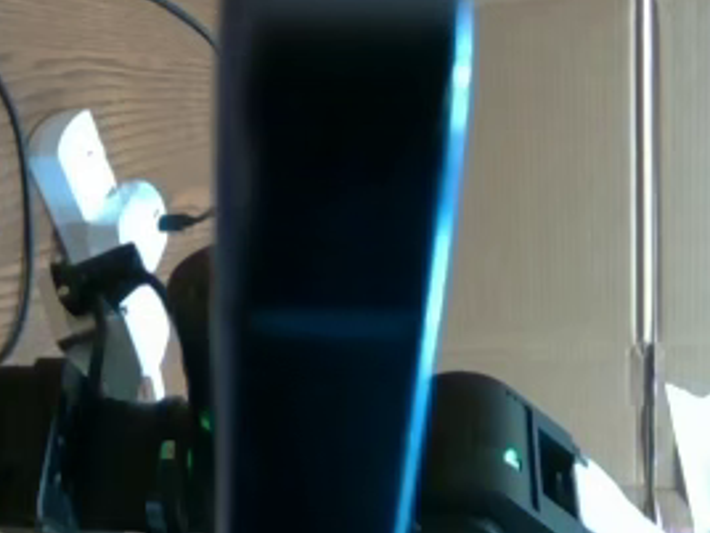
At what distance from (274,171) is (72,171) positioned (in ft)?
1.685

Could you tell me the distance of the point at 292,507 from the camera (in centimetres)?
5.5

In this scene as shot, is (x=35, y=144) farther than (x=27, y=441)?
Yes

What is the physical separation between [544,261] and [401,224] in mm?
980

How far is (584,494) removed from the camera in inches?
13.84

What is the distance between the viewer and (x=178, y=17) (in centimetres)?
80.1

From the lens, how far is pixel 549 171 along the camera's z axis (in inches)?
38.75

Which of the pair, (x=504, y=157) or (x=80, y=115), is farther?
(x=504, y=157)

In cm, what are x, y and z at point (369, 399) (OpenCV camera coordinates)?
(0.1, 0.8, 5.1)

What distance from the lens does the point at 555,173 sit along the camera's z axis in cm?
98.4

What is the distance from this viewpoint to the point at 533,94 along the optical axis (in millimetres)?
970

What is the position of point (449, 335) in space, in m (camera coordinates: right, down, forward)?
(0.107, 0.082, 1.033)

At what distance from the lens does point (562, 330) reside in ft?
3.336

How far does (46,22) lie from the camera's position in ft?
1.802

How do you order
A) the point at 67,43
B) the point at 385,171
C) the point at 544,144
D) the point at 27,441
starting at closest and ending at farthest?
the point at 385,171, the point at 27,441, the point at 67,43, the point at 544,144

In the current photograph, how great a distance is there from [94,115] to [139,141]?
79 millimetres

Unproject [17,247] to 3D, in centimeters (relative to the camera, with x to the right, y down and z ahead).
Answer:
(-20.3, -1.1, 49.8)

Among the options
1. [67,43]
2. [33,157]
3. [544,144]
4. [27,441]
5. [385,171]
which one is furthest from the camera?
[544,144]

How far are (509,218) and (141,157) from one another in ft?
1.514

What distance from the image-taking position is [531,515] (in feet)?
1.019

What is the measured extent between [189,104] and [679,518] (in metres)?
0.734

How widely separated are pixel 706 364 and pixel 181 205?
24.22 inches

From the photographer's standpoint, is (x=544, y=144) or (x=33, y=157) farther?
(x=544, y=144)
